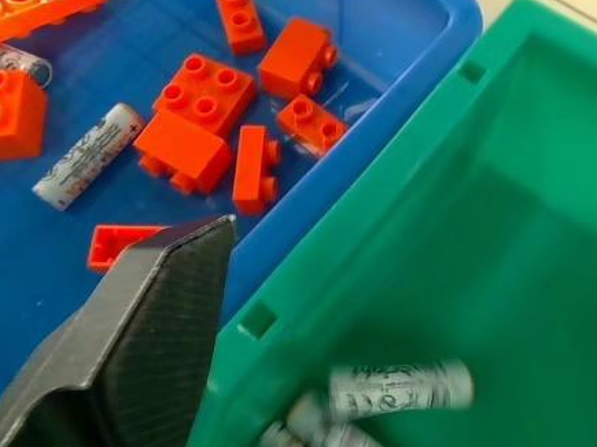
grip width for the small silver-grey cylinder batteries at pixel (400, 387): 0.6 inches
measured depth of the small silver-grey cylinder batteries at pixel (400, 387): 7.1 inches
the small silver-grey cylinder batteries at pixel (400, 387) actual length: 2.0 inches
